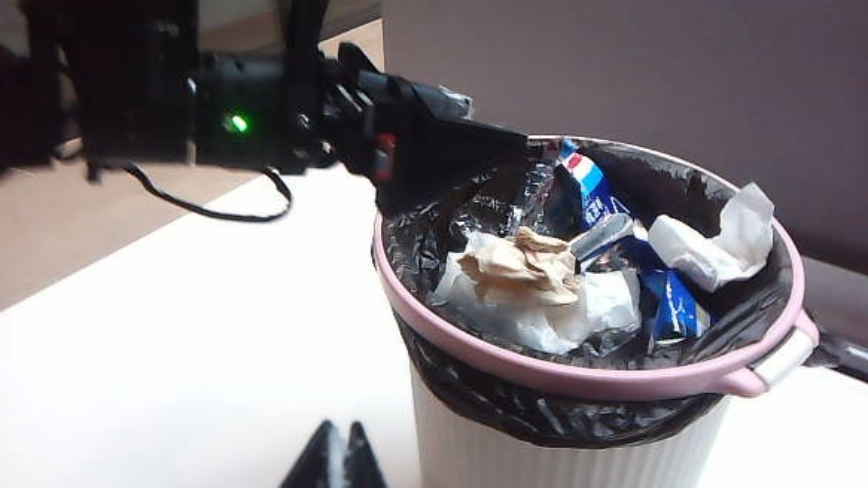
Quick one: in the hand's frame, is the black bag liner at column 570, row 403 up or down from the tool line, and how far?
Down 7.0 inches
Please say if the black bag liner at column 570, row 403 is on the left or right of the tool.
Right
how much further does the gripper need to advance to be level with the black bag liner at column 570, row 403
5.9 inches
